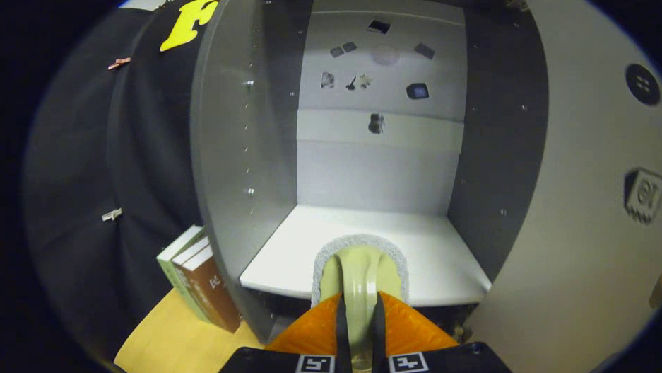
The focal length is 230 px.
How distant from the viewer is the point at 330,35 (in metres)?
0.405

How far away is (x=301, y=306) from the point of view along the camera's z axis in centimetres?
39.4

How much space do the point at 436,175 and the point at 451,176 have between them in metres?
0.034

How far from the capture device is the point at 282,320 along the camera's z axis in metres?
0.364

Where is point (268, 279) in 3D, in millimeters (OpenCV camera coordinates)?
(-86, 137, 275)

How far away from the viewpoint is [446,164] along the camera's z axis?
459mm

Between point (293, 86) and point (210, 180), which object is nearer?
point (210, 180)

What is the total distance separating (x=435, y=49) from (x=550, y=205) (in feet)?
1.401

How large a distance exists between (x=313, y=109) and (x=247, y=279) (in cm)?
38.7

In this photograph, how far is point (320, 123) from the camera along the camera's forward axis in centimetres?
47.3

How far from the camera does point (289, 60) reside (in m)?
0.369

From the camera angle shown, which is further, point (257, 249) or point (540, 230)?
point (257, 249)

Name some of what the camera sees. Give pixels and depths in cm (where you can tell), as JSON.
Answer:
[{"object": "tall grey cabinet", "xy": [243, 147], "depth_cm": 27.8}, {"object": "black cloth wall", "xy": [115, 182]}, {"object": "light wooden tabletop", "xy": [179, 352]}, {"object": "scrubbing brush", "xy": [362, 273]}, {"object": "pale back panel", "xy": [376, 169], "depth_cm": 49.1}, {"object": "light grey cabinet door", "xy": [582, 219]}]

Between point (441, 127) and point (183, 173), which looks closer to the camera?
point (441, 127)

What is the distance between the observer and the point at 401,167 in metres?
0.480

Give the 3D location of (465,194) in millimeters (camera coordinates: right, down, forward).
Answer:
(263, 15, 399)

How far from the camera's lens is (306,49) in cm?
42.5

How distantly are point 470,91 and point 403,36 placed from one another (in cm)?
20.0
